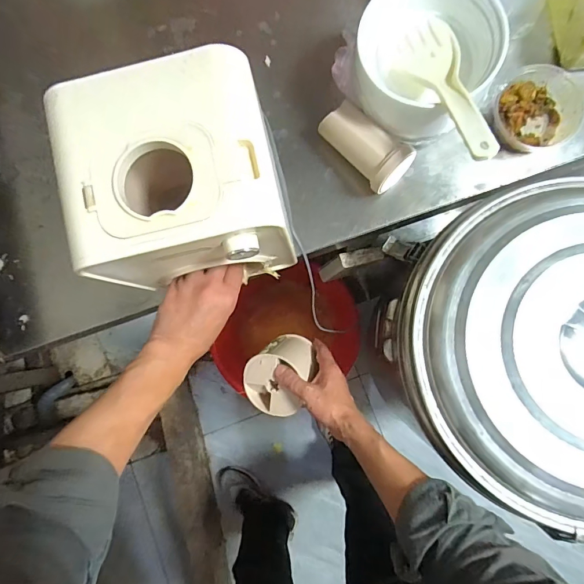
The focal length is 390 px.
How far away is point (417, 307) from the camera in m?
0.49

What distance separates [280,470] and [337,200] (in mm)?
968

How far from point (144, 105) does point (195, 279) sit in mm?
183

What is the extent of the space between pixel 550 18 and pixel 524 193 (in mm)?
310

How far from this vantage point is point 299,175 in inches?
21.37

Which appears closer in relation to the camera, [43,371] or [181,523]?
[181,523]

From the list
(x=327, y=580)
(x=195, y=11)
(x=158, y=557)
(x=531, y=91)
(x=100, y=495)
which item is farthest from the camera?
(x=158, y=557)

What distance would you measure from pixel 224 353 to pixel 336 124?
0.85m

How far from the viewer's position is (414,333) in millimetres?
488

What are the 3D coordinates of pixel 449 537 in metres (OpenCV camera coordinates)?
(0.152, 0.237, 0.381)

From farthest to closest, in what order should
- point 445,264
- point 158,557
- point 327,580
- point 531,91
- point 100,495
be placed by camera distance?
point 158,557
point 327,580
point 531,91
point 445,264
point 100,495

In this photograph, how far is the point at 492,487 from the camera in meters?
0.46

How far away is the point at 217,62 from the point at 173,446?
3.572 ft

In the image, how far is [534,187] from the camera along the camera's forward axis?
0.51 meters

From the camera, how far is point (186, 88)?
30.8cm

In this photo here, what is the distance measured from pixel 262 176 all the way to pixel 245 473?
3.785ft

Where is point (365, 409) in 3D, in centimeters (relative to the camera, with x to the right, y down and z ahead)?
(24.5, 39.3, 132.2)

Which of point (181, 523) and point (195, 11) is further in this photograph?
point (181, 523)

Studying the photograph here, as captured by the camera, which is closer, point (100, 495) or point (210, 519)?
point (100, 495)

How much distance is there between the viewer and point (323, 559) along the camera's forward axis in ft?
3.82

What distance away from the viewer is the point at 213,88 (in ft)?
1.02

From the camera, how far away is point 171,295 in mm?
435

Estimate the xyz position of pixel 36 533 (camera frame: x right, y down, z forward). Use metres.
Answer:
(-0.169, 0.159, 0.260)
